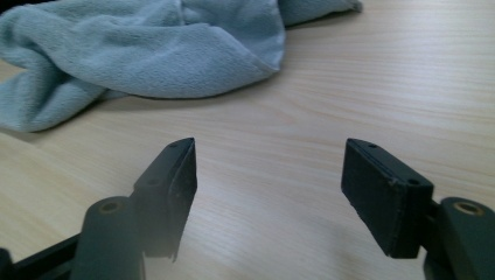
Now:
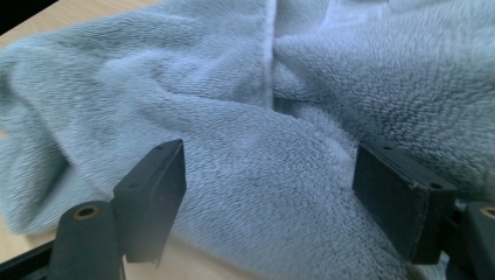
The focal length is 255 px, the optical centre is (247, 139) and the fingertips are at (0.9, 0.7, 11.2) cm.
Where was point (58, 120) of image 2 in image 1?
[53, 45]
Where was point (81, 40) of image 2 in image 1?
[58, 10]
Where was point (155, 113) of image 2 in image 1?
[117, 35]
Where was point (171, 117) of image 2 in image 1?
[126, 35]
